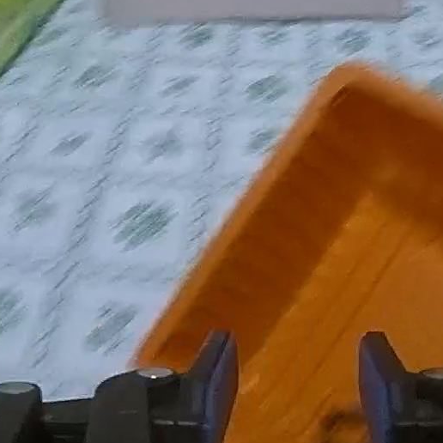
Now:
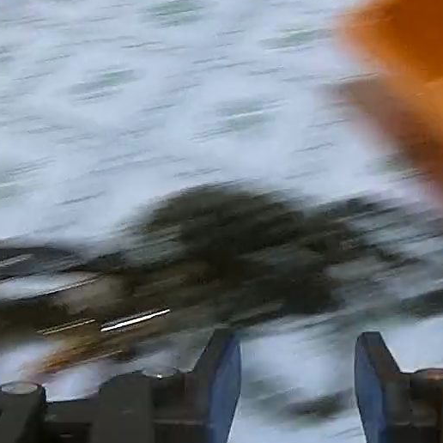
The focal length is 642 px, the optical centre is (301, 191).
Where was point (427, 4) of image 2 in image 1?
[224, 302]
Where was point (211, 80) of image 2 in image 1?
hidden
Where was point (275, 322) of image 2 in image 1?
out of view
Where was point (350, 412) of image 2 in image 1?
out of view
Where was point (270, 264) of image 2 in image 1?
out of view
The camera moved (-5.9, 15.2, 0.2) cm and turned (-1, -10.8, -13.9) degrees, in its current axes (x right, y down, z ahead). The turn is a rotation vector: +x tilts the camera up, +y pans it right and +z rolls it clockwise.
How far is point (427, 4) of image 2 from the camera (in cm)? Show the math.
Match in image 1: (224, 302)
Lens distortion: too large to triangulate
Depth ≈ 33.8 cm
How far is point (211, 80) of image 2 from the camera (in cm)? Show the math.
Match in image 1: hidden, so can't triangulate
Depth ≈ 35.3 cm
